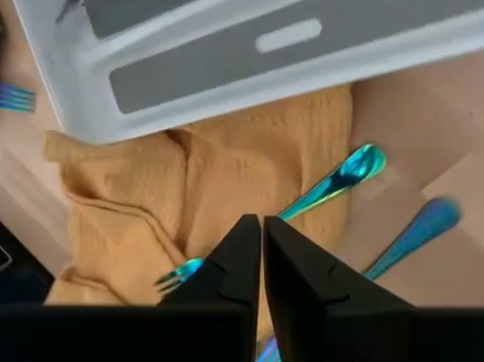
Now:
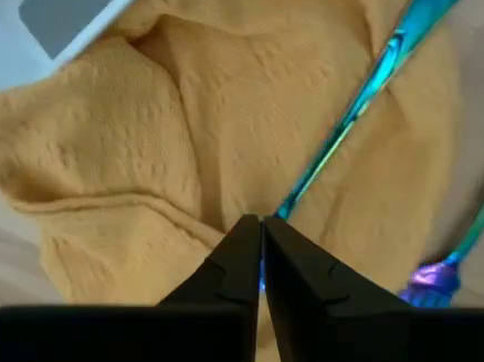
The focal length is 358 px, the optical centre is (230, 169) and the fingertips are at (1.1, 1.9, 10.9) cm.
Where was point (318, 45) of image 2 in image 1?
[270, 178]
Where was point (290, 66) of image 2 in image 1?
[253, 177]
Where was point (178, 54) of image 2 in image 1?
[193, 144]
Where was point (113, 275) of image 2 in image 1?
[109, 249]
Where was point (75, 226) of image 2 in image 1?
[98, 216]
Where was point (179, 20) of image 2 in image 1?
[196, 136]
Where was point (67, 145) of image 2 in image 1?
[111, 175]
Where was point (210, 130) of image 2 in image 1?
[198, 188]
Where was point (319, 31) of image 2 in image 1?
[273, 171]
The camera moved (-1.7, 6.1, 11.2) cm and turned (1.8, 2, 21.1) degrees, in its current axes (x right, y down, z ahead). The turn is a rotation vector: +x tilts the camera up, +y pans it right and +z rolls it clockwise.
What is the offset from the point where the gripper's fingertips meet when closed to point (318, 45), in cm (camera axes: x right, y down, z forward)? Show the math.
Same point in image 1: (270, 178)
Lens distortion: small
With the camera's turn undone = (270, 178) rotated by (-1.8, -2, -21.1) degrees = (260, 176)
Disparity in y = 176 − 45 = 131 px
Pixels from centre = 176 − 169 = 7 px
Depth = (focal length × move down − pixels from centre × move ahead) ÷ disparity = (358 × 6.1 − 7 × 11.2) ÷ 131 = (2183.8 − 78.4) ÷ 131 = 2105.4 ÷ 131 = 16.1 cm
Right of the camera = (x − centre x) × depth ÷ focal length = (318 − 230) × 16.1 ÷ 358 = 4.0 cm
Down from the camera = (y − centre y) × depth ÷ focal length = (45 − 169) × 16.1 ÷ 358 = -5.6 cm
From the fingertips = (right, down, depth) − fingertips = (4.0, -5.6, 16.1) − (1.1, 1.9, 10.9) = (2.9, -7.5, 5.2) cm
Is that point where the fingertips would close? no
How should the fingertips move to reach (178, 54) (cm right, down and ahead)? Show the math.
Same point in image 1: (193, 144)
Lens distortion: small
With the camera's turn undone = (193, 144) rotated by (-1.8, -2, -21.1) degrees = (176, 172)
Disparity in y = 172 − 54 = 118 px
Pixels from centre = 172 − 169 = 3 px
Depth = (focal length × move down − pixels from centre × move ahead) ÷ disparity = (358 × 6.1 − 3 × 11.2) ÷ 118 = (2183.8 − 33.6) ÷ 118 = 2150.2 ÷ 118 = 18.2 cm
Right of the camera = (x − centre x) × depth ÷ focal length = (178 − 230) × 18.2 ÷ 358 = -2.6 cm
Down from the camera = (y − centre y) × depth ÷ focal length = (54 − 169) × 18.2 ÷ 358 = -5.8 cm
From the fingertips = (right, down, depth) − fingertips = (-2.6, -5.8, 18.2) − (1.1, 1.9, 10.9) = (-3.7, -7.7, 7.3) cm
Is that point where the fingertips would close? no
